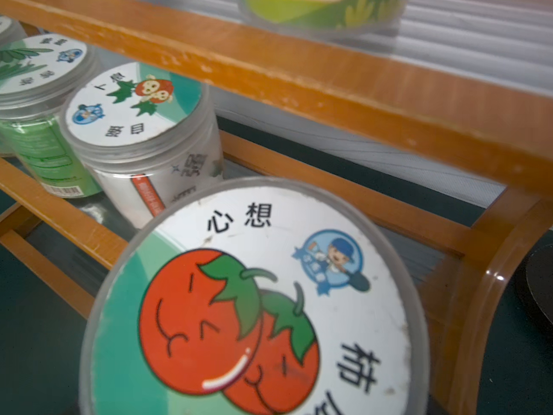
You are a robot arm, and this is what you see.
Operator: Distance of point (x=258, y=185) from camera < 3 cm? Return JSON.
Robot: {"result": false}
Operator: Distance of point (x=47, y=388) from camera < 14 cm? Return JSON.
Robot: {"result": false}
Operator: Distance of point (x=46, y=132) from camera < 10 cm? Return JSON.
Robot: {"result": false}
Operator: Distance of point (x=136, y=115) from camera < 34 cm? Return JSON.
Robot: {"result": true}
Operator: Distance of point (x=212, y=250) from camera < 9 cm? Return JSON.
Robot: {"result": true}
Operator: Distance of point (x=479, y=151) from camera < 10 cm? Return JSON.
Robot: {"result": true}
